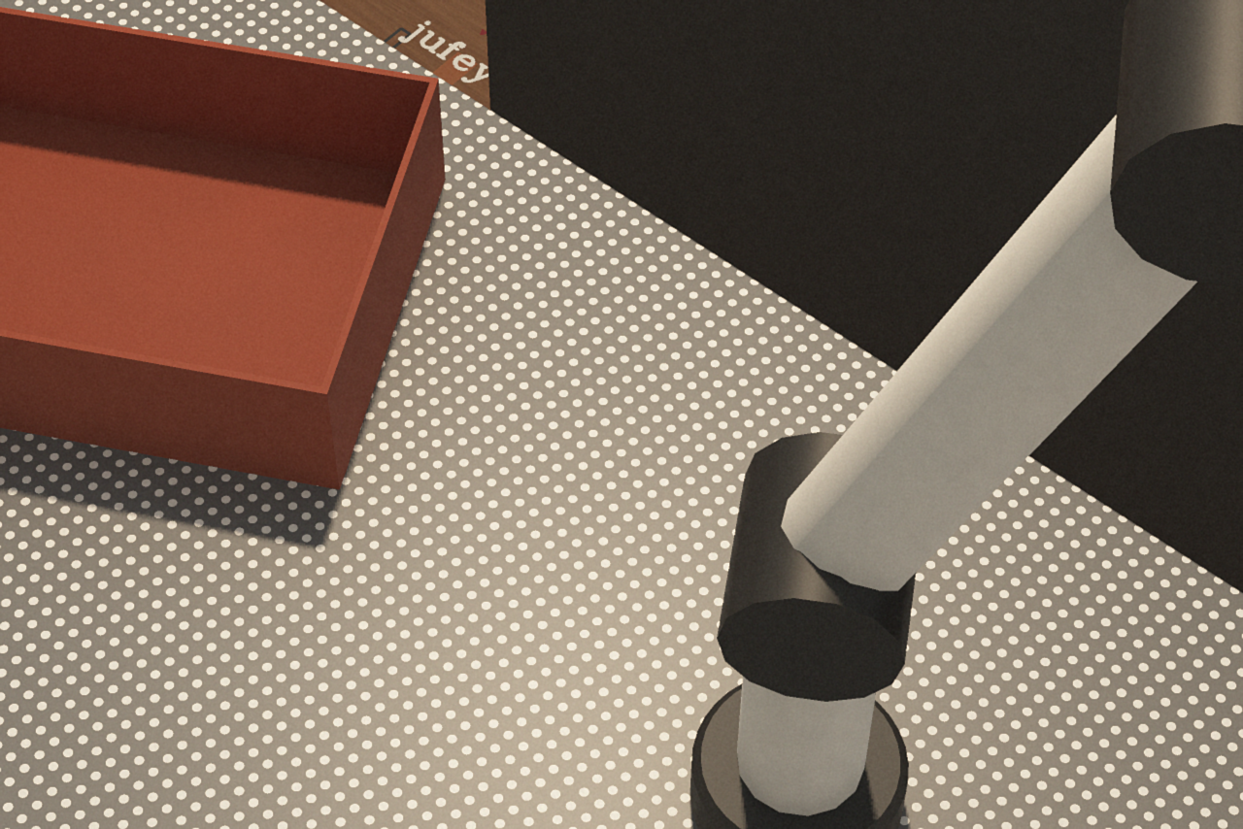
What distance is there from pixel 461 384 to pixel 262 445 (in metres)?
0.110

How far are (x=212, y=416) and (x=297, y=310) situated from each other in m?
0.108

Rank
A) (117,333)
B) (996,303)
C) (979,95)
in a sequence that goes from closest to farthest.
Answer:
(996,303), (117,333), (979,95)

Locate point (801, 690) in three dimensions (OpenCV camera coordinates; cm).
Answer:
(7.0, 10.8, 107.9)

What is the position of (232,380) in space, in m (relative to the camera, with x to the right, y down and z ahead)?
(-0.179, -0.016, 1.272)

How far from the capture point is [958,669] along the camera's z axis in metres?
1.267

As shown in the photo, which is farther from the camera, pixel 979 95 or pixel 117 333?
pixel 979 95

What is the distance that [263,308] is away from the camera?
138.9 cm

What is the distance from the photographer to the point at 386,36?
9.128ft

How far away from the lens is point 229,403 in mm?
1287

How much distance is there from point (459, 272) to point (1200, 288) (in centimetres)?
56.5

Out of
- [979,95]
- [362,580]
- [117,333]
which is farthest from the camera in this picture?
[979,95]

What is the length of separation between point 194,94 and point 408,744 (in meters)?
0.386

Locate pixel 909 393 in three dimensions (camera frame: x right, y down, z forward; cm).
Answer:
(10.1, -0.7, 96.7)

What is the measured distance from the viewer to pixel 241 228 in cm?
142.0

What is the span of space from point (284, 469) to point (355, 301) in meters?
0.091

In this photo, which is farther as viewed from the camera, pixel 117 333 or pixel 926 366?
pixel 117 333

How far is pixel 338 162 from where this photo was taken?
1447 mm

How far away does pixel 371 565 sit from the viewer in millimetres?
1300

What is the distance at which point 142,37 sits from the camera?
55.20 inches

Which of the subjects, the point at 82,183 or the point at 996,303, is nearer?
the point at 996,303

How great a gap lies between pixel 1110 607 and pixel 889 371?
0.552 feet

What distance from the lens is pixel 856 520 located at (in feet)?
3.310
